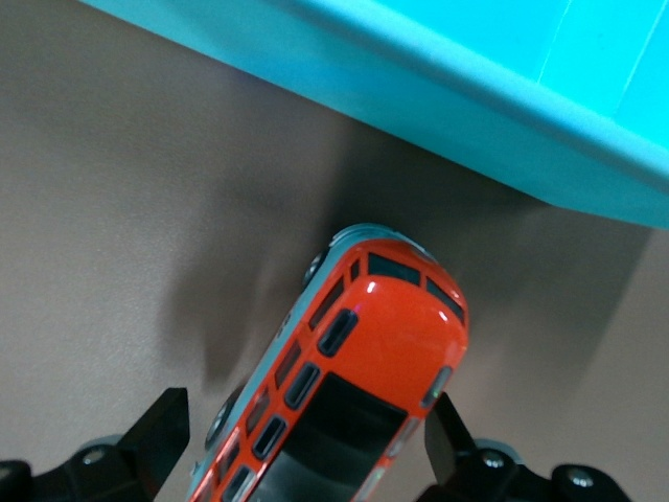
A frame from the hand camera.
Measured left/right from the fingertips, the small glossy orange toy bus sits 1.6 cm right.
The distance separating the large cyan plastic box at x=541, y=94 from the fingertips is 13.8 cm.
In the gripper's camera frame, the direction toward the small glossy orange toy bus is up.
